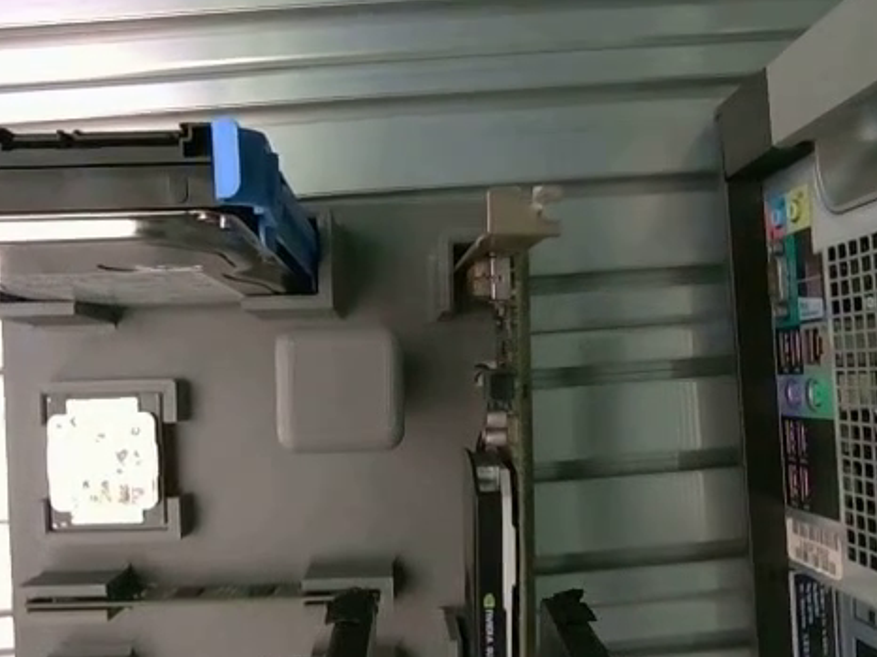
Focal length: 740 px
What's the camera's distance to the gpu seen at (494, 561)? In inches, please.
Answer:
It's roughly 9.2 inches from the lens.
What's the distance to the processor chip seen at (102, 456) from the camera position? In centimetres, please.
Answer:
29.0 centimetres.
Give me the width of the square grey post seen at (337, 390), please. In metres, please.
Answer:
About 0.029 metres across.
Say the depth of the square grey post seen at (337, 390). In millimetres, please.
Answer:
The depth is 167 millimetres.
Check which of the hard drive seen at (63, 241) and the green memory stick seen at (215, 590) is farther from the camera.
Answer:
The green memory stick is further away.
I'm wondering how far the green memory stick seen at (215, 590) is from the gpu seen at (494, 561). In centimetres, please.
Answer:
I'd say 12.7 centimetres.
